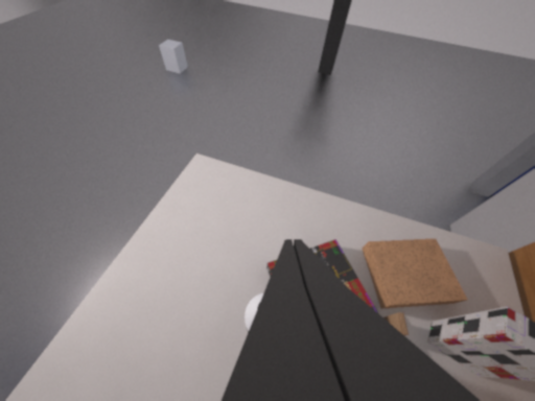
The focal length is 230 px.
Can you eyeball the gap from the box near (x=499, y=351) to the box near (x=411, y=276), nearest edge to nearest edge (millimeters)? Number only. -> 28
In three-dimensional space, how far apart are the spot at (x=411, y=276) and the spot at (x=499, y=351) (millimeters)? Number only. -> 153
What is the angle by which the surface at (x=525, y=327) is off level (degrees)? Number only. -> 0
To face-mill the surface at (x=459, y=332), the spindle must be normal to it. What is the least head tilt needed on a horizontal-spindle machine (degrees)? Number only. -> 0
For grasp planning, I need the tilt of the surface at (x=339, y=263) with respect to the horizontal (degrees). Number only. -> 0
